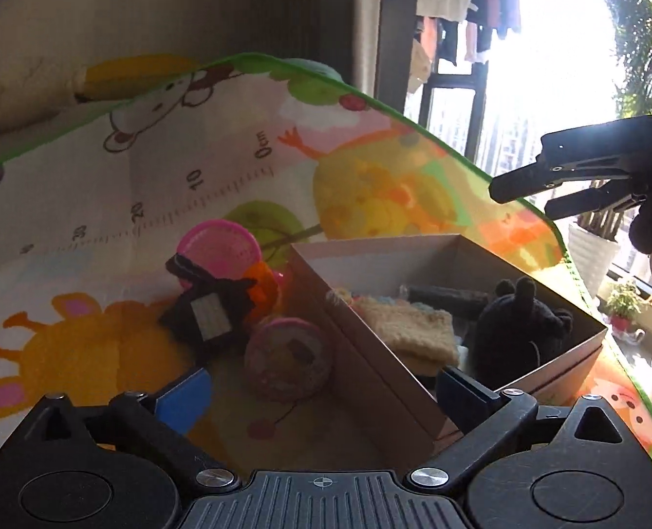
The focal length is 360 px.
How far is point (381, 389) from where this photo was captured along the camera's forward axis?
0.615 feet

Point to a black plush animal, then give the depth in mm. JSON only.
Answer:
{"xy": [523, 323], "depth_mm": 217}

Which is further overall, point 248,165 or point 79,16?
point 79,16

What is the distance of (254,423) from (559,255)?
44.6cm

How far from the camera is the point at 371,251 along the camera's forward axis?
32.9 cm

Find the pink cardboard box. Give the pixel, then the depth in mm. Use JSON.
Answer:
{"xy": [369, 357], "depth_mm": 195}

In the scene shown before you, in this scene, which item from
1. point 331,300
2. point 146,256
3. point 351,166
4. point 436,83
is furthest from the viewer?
point 436,83

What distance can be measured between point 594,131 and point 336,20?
0.802 meters

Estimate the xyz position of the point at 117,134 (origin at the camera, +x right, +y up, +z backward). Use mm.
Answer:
(-361, 231, -532)

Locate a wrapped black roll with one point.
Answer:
(447, 296)

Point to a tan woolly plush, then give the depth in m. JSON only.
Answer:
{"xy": [411, 328], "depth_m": 0.253}

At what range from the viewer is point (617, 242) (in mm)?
1366

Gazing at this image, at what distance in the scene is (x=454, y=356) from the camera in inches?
8.96

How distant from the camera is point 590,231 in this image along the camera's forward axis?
1430mm

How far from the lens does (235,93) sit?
0.518m

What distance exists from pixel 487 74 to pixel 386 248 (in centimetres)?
269.4

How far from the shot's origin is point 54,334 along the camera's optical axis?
0.234 m

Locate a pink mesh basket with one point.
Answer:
[218, 250]

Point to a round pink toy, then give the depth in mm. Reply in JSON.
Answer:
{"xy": [289, 364], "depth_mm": 220}

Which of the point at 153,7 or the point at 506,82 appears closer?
the point at 153,7

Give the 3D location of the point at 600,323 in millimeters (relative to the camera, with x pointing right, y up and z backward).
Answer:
(221, -44, -229)

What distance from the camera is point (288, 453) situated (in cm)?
18.7

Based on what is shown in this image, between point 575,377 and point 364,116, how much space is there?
426 millimetres
